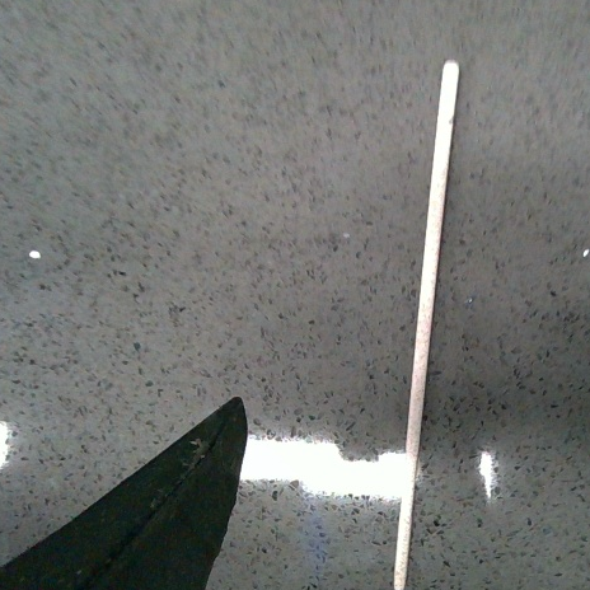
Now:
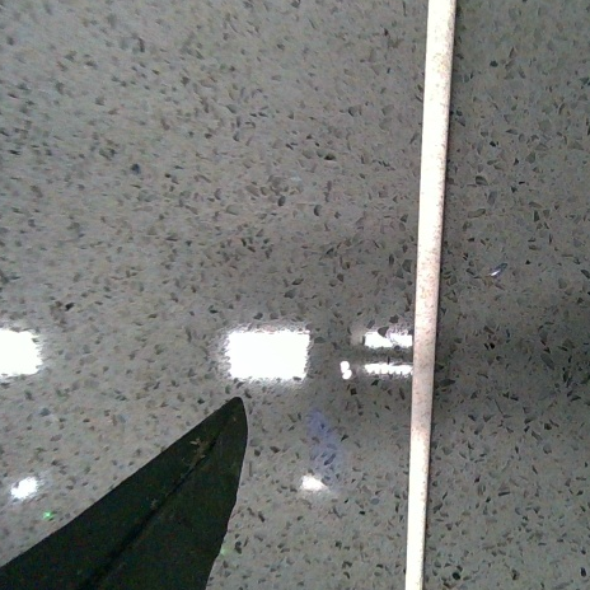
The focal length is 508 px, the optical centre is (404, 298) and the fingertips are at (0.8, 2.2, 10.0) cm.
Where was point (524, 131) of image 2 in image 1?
[489, 214]
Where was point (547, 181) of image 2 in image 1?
[504, 244]
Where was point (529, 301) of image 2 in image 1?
[491, 320]
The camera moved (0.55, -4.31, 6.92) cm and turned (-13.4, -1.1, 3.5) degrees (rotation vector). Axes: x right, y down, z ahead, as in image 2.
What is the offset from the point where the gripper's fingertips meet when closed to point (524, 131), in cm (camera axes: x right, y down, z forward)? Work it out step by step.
Match in image 1: (489, 214)
Lens distortion: small
With the camera's turn undone = (489, 214) rotated by (13.4, 1.1, -3.5) degrees = (496, 78)
Disparity in y = 78 − 131 = -53 px
Pixels from centre = 78 − 298 = -220 px
Depth = (focal length × move down − pixels from centre × move ahead) / disparity = (508 × (-4.31) − (-220) × 6.92) / (-53) = (-2189.48 − (-1522.4)) / (-53) = -667.08 / (-53) = 12.6 cm
Right of the camera = (x − centre x) × depth / focal length = (524 − 404) × 12.6 / 508 = 3.0 cm
Down from the camera = (y − centre y) × depth / focal length = (131 − 298) × 12.6 / 508 = -4.1 cm
Offset = (right, down, depth) − fingertips = (3.0, -4.1, 12.6) − (0.8, 2.2, 10.0) = (2.2, -6.3, 2.6) cm
Between the fingers? no
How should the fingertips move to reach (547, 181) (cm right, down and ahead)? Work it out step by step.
Match in image 1: (504, 244)
Lens distortion: small
With the camera's turn undone = (504, 244) rotated by (13.4, 1.1, -3.5) degrees = (513, 111)
Disparity in y = 111 − 181 = -70 px
Pixels from centre = 111 − 298 = -187 px
Depth = (focal length × move down − pixels from centre × move ahead) / disparity = (508 × (-4.31) − (-187) × 6.92) / (-70) = (-2189.48 − (-1294.04)) / (-70) = -895.44 / (-70) = 12.8 cm
Right of the camera = (x − centre x) × depth / focal length = (547 − 404) × 12.8 / 508 = 3.6 cm
Down from the camera = (y − centre y) × depth / focal length = (181 − 298) × 12.8 / 508 = -2.9 cm
Offset = (right, down, depth) − fingertips = (3.6, -2.9, 12.8) − (0.8, 2.2, 10.0) = (2.8, -5.1, 2.8) cm
Between the fingers? no
